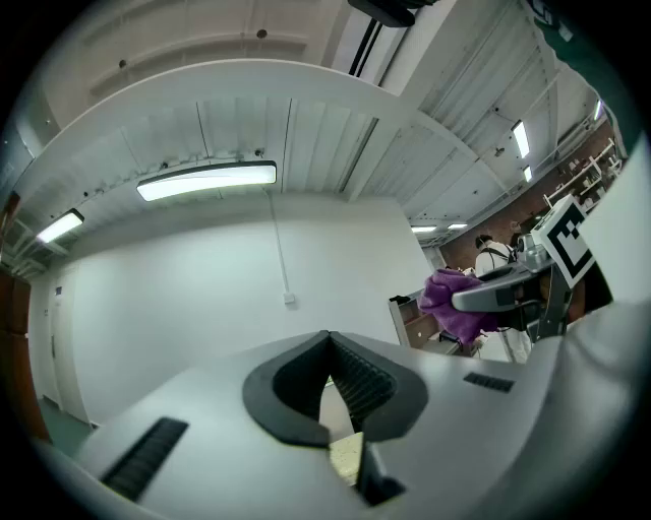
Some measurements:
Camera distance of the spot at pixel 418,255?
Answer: The camera is 190.1 cm from the spot at pixel 418,255.
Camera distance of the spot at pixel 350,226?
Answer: The camera is 172.7 cm from the spot at pixel 350,226.
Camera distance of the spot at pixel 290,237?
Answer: The camera is 147.5 cm from the spot at pixel 290,237.
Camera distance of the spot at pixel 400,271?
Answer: The camera is 169.5 cm from the spot at pixel 400,271.
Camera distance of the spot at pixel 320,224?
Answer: The camera is 162.5 cm from the spot at pixel 320,224.
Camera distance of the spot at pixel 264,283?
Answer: The camera is 124.5 cm from the spot at pixel 264,283.
